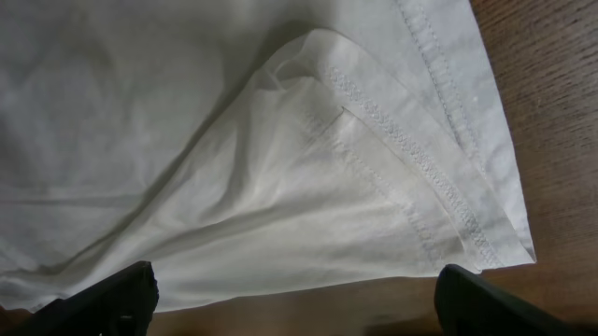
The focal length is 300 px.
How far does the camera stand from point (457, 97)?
0.123 metres

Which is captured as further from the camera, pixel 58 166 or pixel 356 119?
pixel 58 166

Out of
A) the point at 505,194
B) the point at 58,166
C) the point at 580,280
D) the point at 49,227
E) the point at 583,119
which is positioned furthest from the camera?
the point at 49,227

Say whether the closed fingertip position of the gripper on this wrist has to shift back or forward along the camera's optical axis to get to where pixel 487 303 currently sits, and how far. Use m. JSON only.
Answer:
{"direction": "back", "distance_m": 0.023}

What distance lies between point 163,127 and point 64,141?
0.311 ft

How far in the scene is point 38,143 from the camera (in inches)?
8.93

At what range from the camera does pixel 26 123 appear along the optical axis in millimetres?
216

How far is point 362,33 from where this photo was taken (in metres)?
0.118

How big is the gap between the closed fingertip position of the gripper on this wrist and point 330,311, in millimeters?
193

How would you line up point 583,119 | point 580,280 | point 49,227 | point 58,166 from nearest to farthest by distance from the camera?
1. point 583,119
2. point 580,280
3. point 58,166
4. point 49,227

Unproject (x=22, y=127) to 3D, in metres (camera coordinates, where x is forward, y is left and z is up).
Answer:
(0.221, 0.201, 0.029)

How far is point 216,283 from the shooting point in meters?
0.282

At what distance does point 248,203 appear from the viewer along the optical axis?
0.195 m

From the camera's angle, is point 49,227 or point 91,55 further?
point 49,227

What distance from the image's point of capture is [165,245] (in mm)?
258

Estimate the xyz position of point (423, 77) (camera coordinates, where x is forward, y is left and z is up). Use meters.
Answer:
(0.122, -0.052, 0.036)

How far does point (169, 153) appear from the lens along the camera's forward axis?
0.192 m

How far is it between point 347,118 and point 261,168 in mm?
58

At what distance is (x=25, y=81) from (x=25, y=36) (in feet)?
0.114

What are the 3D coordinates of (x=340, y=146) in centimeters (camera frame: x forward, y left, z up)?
(15.3, -2.2, 1.0)

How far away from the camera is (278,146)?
16.4 cm

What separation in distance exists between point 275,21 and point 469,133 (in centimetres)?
9.6

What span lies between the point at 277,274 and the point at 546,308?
18.2 cm

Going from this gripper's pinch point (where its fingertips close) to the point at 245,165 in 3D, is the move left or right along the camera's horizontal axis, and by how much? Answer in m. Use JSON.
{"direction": "left", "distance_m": 0.029}

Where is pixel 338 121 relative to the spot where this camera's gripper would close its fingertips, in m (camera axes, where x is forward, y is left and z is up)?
(0.050, -0.020, 0.056)

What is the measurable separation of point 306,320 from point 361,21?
266 mm

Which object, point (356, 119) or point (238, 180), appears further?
point (238, 180)
